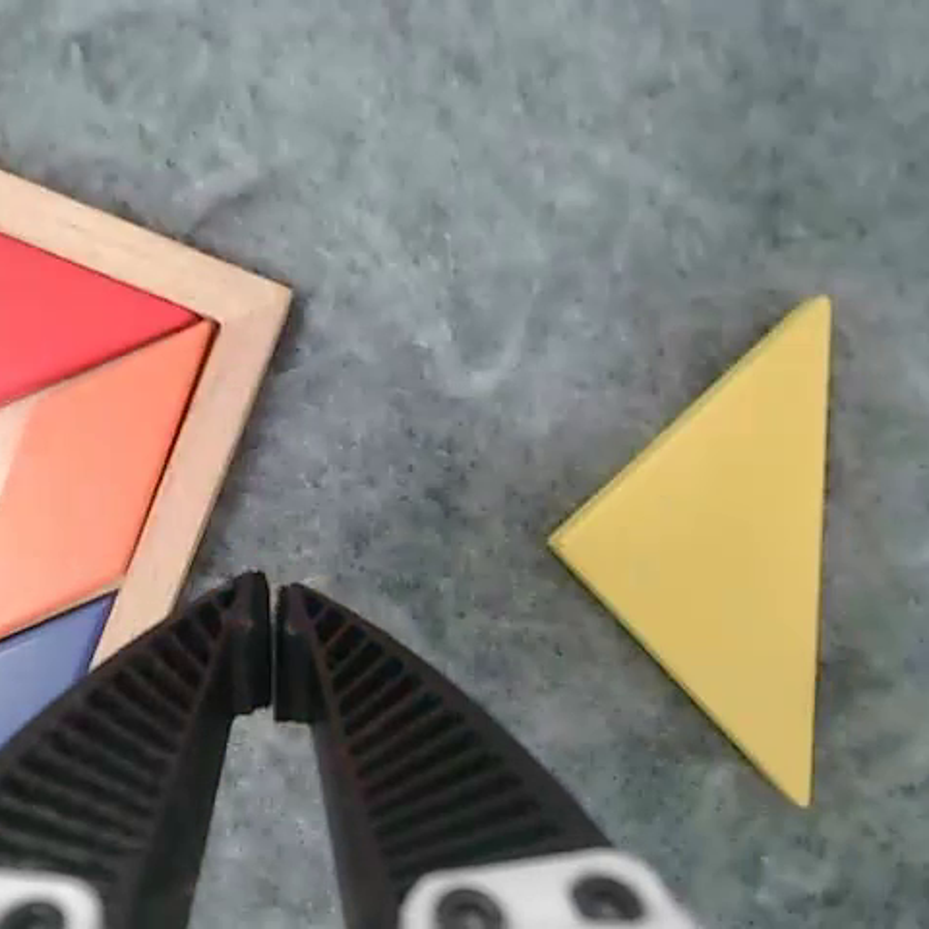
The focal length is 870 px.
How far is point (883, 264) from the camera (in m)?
0.170
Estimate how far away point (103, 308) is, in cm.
15.3
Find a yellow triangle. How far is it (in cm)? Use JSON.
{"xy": [726, 542], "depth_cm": 16.4}
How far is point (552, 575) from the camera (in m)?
0.169
